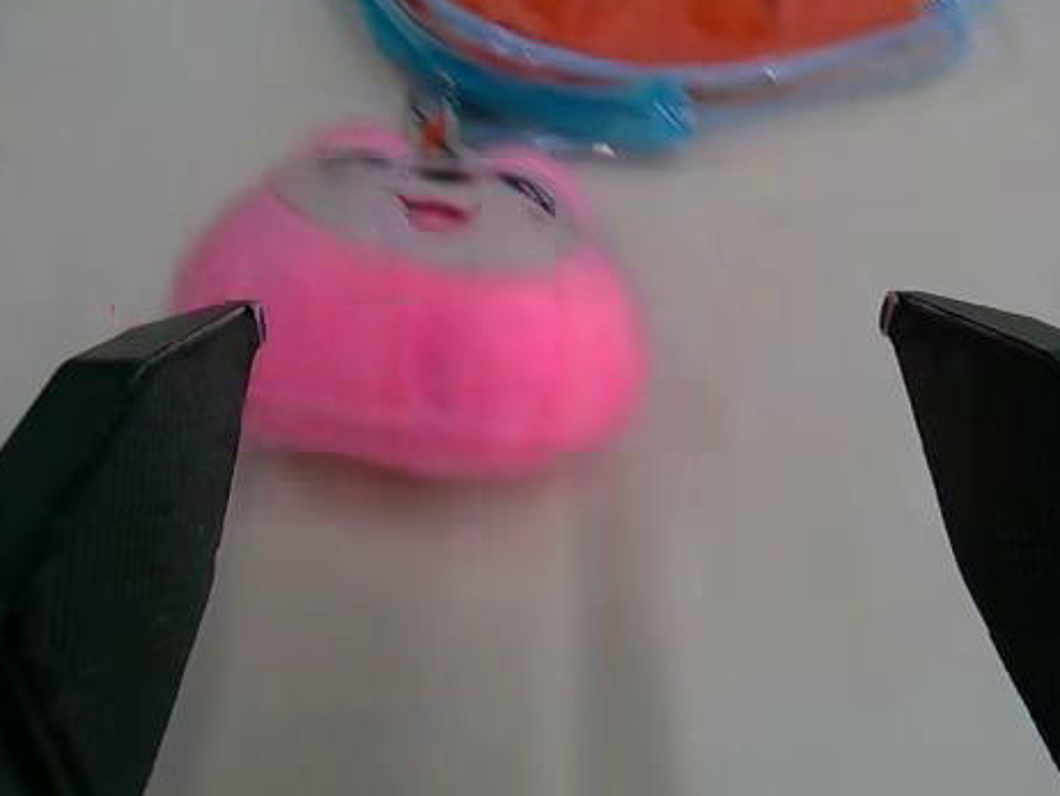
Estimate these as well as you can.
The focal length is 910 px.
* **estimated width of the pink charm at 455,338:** 6.3 cm
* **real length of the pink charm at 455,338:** 8.9 cm
